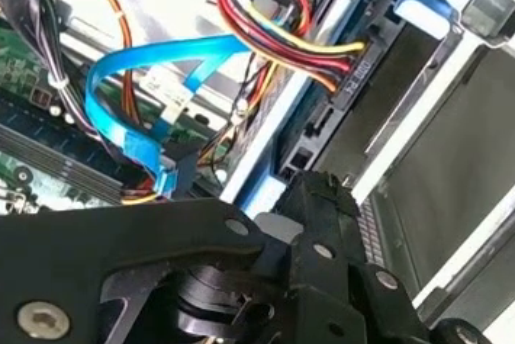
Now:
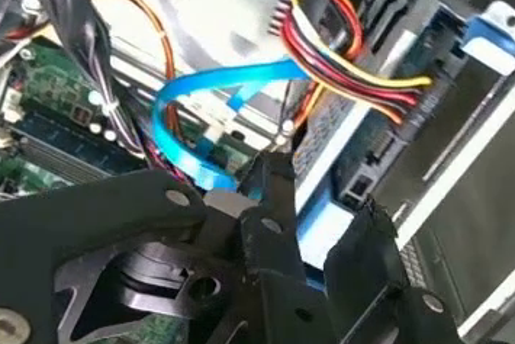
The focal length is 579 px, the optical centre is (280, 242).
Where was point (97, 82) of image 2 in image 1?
[46, 58]
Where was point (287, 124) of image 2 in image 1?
[241, 102]
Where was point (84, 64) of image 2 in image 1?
[32, 40]
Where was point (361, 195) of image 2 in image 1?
[302, 168]
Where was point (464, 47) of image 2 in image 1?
[398, 10]
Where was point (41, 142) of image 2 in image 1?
[0, 126]
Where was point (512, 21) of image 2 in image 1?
out of view
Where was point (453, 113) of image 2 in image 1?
[392, 82]
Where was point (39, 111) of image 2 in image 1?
out of view
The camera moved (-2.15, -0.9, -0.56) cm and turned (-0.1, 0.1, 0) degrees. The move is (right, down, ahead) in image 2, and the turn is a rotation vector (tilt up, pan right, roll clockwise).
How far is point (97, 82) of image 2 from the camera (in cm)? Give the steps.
Same point in image 1: (46, 58)
Lens distortion: small
Without the rotation = (46, 58) rotated by (0.1, -0.1, 0) degrees = (45, 57)
Parallax in x = 45 - 97 = -52 px
Pixels from centre = 45 - 280 = -235 px
Depth = (focal length * move right - pixels from centre * move ahead) / parallax = (579 * (-2.15) - (-235) * (-0.56)) / (-52) = (-1244.85 - 131.6) / (-52) = -1376.45 / (-52) = 26.5 cm
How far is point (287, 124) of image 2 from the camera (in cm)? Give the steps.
Same point in image 1: (241, 102)
Lens distortion: small
Without the rotation = (241, 102) rotated by (0.1, -0.1, 0) degrees = (240, 101)
Parallax in x = 240 - 287 = -47 px
Pixels from centre = 240 - 280 = -40 px
Depth = (focal length * move right - pixels from centre * move ahead) / parallax = (579 * (-2.15) - (-40) * (-0.56)) / (-47) = (-1244.85 - 22.4) / (-47) = -1267.25 / (-47) = 27.0 cm
